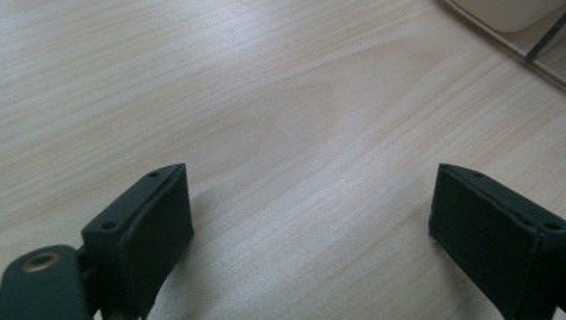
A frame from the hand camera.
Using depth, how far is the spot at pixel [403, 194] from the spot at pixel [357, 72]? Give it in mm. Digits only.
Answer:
72
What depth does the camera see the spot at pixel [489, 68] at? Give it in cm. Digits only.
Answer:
17.4
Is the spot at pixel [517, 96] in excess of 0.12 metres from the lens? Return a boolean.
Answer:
True
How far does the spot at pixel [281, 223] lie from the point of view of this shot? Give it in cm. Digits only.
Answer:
12.9
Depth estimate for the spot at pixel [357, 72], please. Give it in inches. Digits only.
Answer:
6.6
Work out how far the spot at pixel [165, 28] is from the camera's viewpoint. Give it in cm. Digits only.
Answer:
17.9
